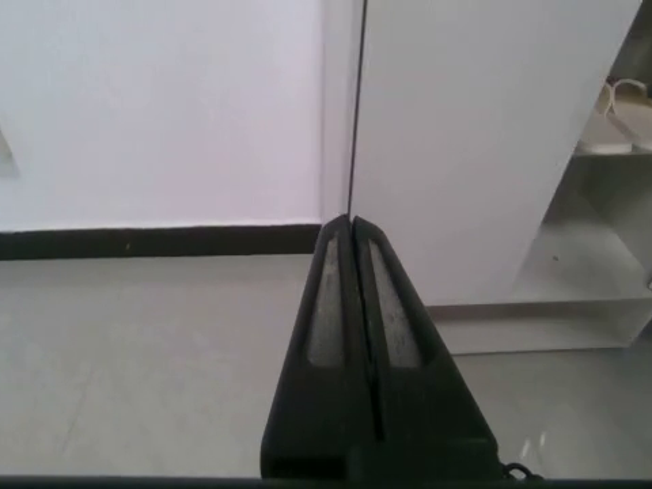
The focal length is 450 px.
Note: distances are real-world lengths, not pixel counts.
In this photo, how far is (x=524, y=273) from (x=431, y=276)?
0.167 metres

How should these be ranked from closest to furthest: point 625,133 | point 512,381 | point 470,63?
point 470,63
point 625,133
point 512,381

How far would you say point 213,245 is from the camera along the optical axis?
0.810 metres

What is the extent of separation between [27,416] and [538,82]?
743 mm

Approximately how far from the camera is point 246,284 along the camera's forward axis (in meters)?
0.782

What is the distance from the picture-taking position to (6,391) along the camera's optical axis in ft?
2.010

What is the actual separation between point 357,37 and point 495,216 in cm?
26.3

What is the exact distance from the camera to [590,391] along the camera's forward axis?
0.678 m

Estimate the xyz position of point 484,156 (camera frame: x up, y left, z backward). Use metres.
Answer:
(0.091, -0.162, -0.464)

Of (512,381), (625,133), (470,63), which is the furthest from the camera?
(512,381)

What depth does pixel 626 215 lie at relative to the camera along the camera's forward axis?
67.4 cm

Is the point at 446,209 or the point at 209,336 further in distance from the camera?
the point at 209,336

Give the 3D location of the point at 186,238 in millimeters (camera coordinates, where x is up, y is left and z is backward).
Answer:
(11, 254, -793)

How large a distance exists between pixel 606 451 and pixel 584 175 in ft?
1.427

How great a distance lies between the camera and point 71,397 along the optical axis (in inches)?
24.15

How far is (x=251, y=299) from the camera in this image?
2.498 feet

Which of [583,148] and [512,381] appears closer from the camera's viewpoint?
[583,148]

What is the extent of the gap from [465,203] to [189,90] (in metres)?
0.420

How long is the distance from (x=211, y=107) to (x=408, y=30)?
0.373 metres

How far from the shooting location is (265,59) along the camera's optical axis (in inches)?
24.52

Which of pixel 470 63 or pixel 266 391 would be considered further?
pixel 266 391

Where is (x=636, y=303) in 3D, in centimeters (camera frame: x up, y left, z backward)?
(-9.0, -46.9, -68.0)

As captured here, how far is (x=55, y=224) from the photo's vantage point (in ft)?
2.473
